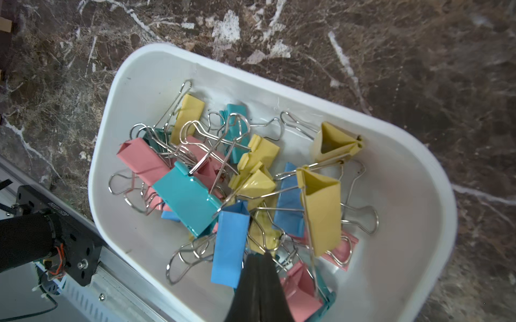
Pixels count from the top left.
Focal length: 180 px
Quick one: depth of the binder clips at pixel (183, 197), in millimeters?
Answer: 130 mm
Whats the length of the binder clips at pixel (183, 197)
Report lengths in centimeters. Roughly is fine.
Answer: 5 cm
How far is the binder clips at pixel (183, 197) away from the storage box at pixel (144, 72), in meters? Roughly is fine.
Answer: 0.11 m
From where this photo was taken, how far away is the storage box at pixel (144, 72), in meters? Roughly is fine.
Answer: 0.15 m
